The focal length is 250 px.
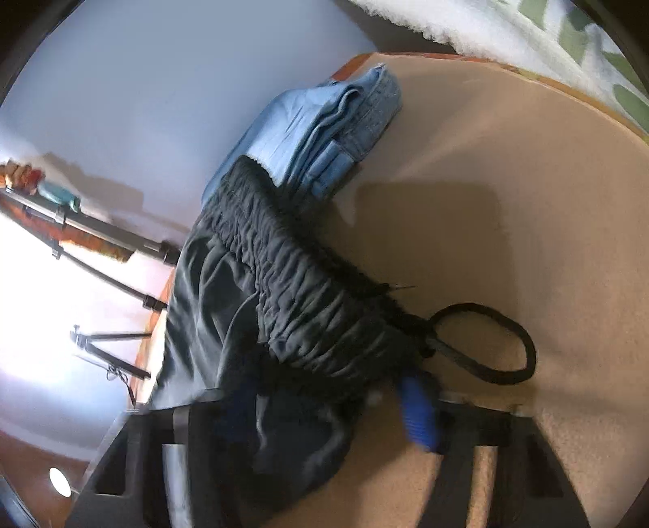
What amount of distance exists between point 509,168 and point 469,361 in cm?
11.7

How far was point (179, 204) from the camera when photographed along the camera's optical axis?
37.0cm

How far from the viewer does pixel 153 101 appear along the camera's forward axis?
23.3 cm

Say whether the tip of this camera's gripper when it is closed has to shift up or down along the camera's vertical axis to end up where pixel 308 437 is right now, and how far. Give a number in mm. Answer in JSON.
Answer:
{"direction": "down", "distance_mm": 44}

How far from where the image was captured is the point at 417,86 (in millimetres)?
177

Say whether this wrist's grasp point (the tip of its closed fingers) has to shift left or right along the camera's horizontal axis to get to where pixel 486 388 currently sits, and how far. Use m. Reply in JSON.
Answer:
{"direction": "right", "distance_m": 0.075}

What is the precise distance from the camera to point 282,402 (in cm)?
10.4

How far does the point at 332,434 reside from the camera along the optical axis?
0.108 metres

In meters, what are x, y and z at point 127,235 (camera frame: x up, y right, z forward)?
(0.076, -0.338, 0.327)

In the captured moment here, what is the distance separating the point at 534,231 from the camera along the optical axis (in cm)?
9.4

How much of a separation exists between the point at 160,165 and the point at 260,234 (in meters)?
0.344

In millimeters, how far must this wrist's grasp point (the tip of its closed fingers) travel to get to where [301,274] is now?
50

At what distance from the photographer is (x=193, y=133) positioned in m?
0.301

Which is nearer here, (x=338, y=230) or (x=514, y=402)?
(x=514, y=402)

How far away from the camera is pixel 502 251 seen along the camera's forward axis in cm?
10.3

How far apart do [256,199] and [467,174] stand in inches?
5.05

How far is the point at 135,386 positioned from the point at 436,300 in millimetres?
750

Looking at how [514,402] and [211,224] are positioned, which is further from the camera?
[211,224]

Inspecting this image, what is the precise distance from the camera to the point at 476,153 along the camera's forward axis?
0.413 feet

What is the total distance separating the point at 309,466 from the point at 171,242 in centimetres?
45.1

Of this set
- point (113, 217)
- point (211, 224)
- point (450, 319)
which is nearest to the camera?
point (450, 319)

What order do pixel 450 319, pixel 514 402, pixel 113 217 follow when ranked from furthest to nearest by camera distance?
pixel 113 217 > pixel 450 319 > pixel 514 402

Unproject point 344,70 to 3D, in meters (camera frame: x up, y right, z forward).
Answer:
(0.336, 0.034, 0.296)

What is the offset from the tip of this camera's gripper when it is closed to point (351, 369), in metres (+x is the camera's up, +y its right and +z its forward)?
(0.002, 0.009, -0.039)

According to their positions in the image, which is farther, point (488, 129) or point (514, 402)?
point (488, 129)

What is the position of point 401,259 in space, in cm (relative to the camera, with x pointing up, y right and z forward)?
(1.1, 4.4, 13.8)

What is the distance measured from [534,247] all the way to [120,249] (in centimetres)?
51.4
